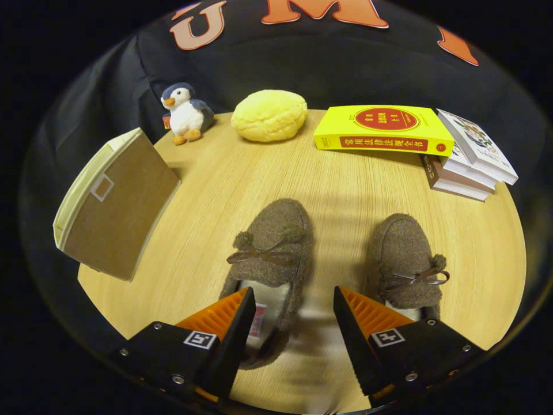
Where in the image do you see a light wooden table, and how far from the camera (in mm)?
[335, 190], 287 mm

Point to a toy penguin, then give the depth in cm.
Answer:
[185,112], 42.0 cm

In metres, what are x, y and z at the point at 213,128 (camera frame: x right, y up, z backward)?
(-0.196, 0.277, -0.512)

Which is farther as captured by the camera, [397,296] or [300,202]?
[300,202]

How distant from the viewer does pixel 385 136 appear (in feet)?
0.85

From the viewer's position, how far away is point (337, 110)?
0.37 meters

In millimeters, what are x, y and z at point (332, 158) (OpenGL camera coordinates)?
(103, 106, -331)

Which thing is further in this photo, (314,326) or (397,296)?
(314,326)

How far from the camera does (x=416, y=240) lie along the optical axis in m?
0.15

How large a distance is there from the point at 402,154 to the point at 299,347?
0.41m

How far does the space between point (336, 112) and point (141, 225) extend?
48.8 centimetres

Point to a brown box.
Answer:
(113, 214)

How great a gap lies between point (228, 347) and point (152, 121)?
1.08 meters

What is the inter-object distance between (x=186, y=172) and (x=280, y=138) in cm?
22.9

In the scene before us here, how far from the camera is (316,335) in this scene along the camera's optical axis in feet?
0.55

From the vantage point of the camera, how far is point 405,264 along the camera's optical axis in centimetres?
14.3

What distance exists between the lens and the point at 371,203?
259 mm

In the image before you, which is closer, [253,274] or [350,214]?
[253,274]

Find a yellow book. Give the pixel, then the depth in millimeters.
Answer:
(384, 128), 268 millimeters

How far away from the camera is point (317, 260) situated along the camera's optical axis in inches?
8.99

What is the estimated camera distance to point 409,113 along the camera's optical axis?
0.900ft

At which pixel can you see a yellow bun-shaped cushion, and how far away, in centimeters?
(269,116), 32.3 centimeters
